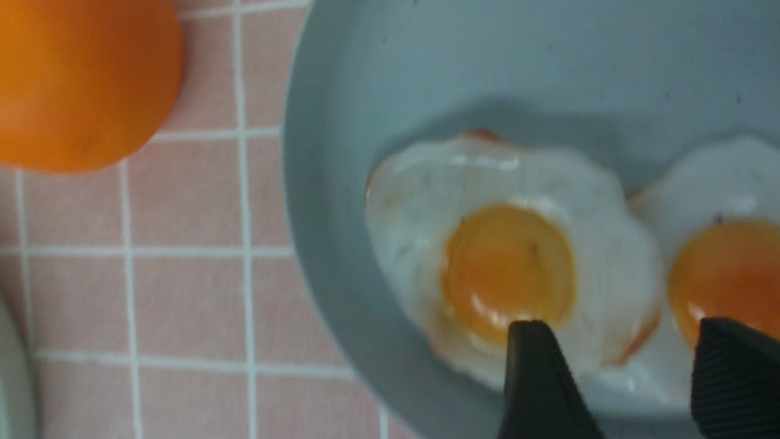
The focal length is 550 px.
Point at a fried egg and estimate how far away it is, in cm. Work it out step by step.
Pixel: (510, 241)
Endpoints: (385, 278), (651, 234)
Apparent span = √((651 − 385)² + (278 − 234)²) = 270 px
Actual span ≈ 7.9 cm
Distance from the camera = focal length × actual span / apparent span = 550 × 7.9 / 270 = 16.1 cm
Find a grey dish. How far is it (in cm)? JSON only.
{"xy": [629, 80], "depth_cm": 15.7}
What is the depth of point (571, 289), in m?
0.15
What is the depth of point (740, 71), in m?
0.15
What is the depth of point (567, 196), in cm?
16.0
